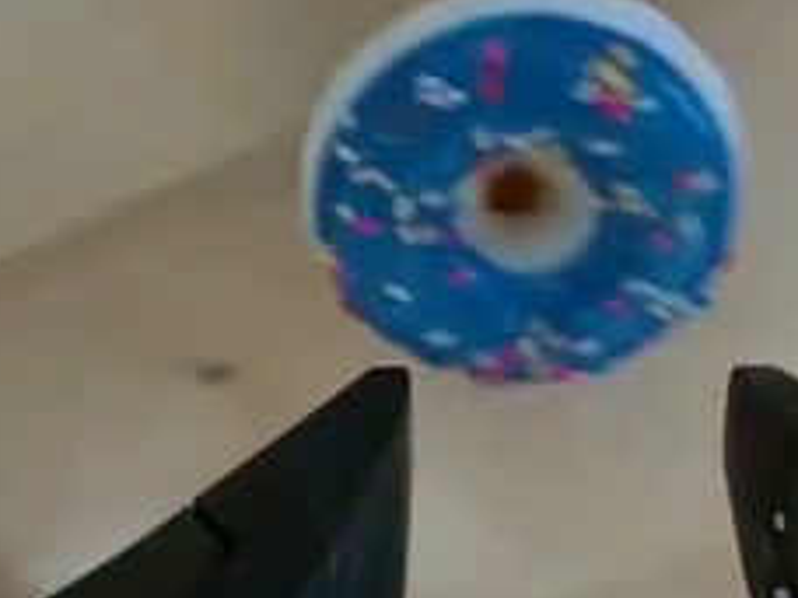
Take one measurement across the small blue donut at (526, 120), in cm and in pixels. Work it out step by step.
True size ≈ 4.8 cm
Edge pixels: (306, 181), (736, 181)
Size in pixels = 736 − 306 = 430 px
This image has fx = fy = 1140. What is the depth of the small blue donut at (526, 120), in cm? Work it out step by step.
Depth = focal length × true size ÷ size in pixels = 1140 × 4.8 ÷ 430 = 12.7 cm
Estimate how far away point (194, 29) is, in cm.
13.4
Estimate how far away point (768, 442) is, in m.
0.092
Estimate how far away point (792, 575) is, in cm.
8.8
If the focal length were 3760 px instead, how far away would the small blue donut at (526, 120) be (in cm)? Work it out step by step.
Depth = focal length × true size ÷ size in pixels = 3760 × 4.8 ÷ 430 = 42.0 cm
